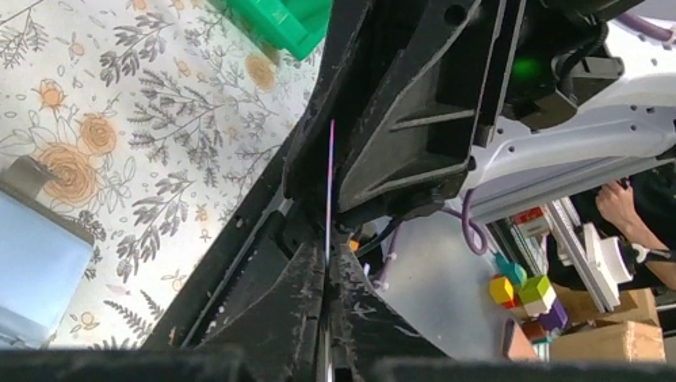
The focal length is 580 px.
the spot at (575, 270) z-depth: 147 cm.
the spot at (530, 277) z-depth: 101 cm.
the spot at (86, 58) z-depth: 40 cm.
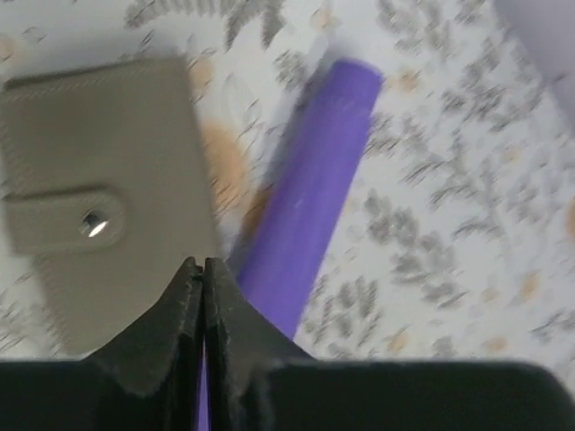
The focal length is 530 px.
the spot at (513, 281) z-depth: 37 cm.
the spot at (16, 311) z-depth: 20 cm.
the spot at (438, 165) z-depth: 31 cm.
